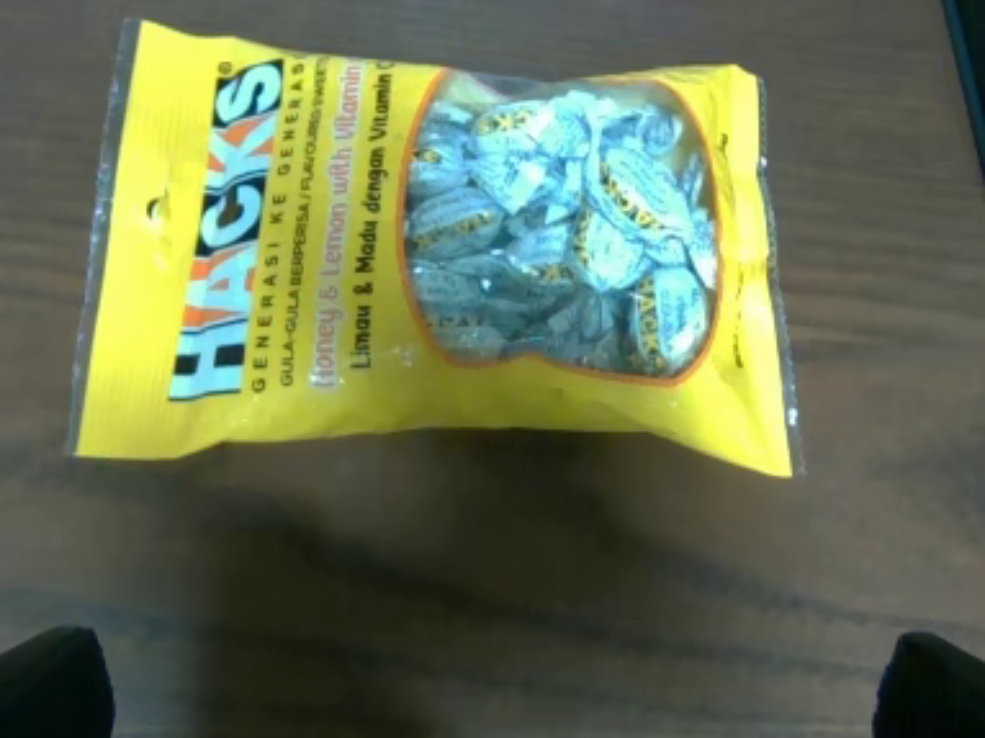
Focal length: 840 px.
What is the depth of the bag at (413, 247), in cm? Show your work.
True span: about 16.5 cm
Edges: (93, 239), (772, 257)
Span in the image = sqrt((772 - 93)^2 + (257 - 239)^2) = 679 px
Depth = focal length * true span / span in the image = 840 * 16.5 / 679 = 20.4 cm
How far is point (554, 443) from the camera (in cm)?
20.9
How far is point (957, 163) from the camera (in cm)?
25.1
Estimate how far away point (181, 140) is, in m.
0.21
